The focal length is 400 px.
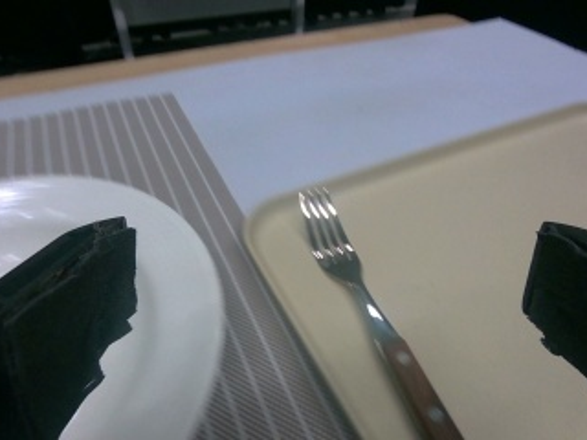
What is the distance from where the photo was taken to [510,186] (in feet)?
0.974

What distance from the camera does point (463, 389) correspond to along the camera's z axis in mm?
185

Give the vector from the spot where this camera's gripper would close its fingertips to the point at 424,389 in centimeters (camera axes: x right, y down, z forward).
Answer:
(4.9, 6.8, 6.4)

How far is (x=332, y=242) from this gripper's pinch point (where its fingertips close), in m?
0.133

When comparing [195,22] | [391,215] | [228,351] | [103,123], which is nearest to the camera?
[228,351]

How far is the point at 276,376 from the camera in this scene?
0.189m

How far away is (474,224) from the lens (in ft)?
0.873

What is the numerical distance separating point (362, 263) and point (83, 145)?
0.239 metres

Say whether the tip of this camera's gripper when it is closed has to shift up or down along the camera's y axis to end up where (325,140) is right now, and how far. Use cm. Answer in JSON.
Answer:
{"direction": "up", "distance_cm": 7.5}

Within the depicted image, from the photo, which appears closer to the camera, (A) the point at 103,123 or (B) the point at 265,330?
(B) the point at 265,330

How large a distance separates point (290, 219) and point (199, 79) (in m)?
0.226

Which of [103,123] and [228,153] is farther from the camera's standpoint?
[103,123]

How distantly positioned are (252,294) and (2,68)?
1762 millimetres

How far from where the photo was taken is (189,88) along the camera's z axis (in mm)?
391

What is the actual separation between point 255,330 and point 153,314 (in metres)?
0.052

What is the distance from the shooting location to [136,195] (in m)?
0.226

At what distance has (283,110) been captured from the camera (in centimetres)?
36.8

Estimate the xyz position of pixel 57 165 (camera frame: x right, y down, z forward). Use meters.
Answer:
(-0.177, -0.041, 0.297)

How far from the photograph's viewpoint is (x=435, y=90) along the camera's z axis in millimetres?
410

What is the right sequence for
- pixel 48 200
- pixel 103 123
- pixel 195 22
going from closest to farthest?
pixel 48 200 → pixel 103 123 → pixel 195 22

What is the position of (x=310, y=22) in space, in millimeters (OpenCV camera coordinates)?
(93, -1049, 2112)

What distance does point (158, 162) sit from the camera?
0.305m

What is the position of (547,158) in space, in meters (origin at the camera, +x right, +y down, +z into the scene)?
(0.208, -0.050, 0.325)

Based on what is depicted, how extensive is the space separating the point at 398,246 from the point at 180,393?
155 mm

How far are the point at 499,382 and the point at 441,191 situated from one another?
0.458ft

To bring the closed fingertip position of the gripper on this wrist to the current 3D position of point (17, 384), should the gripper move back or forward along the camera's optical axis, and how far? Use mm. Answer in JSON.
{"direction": "back", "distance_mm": 57}

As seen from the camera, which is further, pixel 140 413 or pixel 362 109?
pixel 362 109
